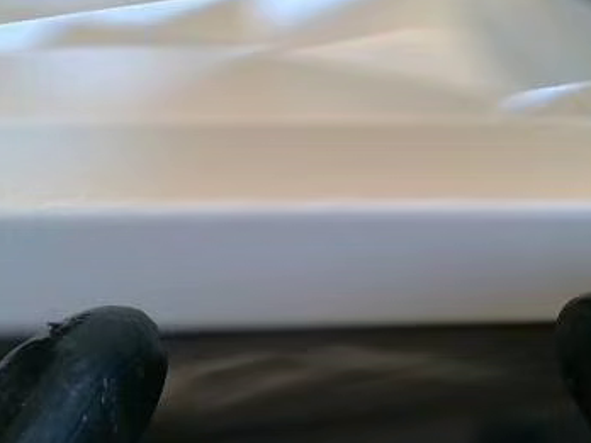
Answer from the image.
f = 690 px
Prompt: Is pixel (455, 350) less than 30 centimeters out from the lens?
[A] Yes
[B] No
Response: A

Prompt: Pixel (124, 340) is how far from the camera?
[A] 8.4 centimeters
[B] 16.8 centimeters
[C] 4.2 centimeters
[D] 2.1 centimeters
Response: A

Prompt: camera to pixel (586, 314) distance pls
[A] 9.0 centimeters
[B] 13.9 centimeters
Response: A

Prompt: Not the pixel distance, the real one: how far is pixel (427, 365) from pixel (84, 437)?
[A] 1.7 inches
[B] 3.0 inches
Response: B

